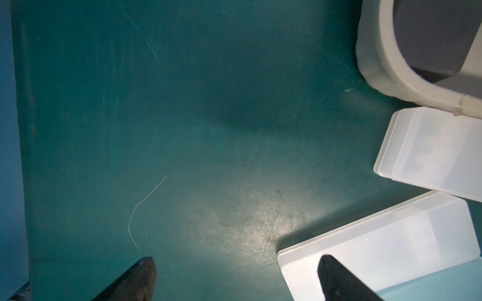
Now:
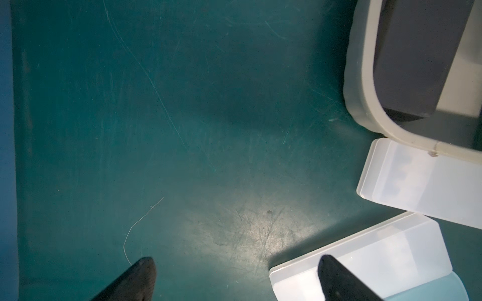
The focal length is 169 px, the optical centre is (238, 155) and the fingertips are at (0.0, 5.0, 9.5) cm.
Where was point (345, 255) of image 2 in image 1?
[359, 236]
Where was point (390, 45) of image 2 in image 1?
out of view
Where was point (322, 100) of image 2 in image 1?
[338, 68]
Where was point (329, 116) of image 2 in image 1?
[346, 86]
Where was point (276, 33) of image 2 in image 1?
out of view
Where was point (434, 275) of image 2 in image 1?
[459, 260]
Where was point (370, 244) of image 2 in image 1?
[388, 225]
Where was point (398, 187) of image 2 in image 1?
[422, 162]
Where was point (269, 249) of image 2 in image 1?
[278, 231]
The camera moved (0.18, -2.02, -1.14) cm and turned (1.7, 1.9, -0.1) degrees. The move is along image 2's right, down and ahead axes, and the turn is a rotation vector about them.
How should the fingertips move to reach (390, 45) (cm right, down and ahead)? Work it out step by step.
In image 1: out of view, so can't triangulate
Depth by eye ≈ 15.5 cm
Right of the camera ≈ 14.0 cm
Down from the camera ≈ -9.5 cm
From the fingertips = (right, down, depth) - fingertips = (14.0, -9.5, 15.5) - (0.0, 5.0, 9.5) = (14.0, -14.5, 6.0) cm
Would the fingertips close on that exact spot? no
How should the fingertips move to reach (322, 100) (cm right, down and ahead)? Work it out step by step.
In image 1: (338, 68)
Lens distortion: small
With the camera's turn undone = (338, 68) rotated by (-1.7, -1.9, 0.1) degrees = (329, 76)
Disparity in y = 76 - 100 = -24 px
Pixels from centre = 76 - 155 = -79 px
Depth = (focal length * move down - pixels from centre * move ahead) / disparity = (169 * (-2.02) - (-79) * (-1.14)) / (-24) = (-341.38 - 90.06) / (-24) = -431.44 / (-24) = 18.0 cm
Right of the camera ≈ 9.0 cm
Down from the camera ≈ -5.6 cm
From the fingertips = (right, down, depth) - fingertips = (9.0, -5.6, 18.0) - (0.0, 5.0, 9.5) = (9.0, -10.6, 8.5) cm
Would the fingertips close on that exact spot? no
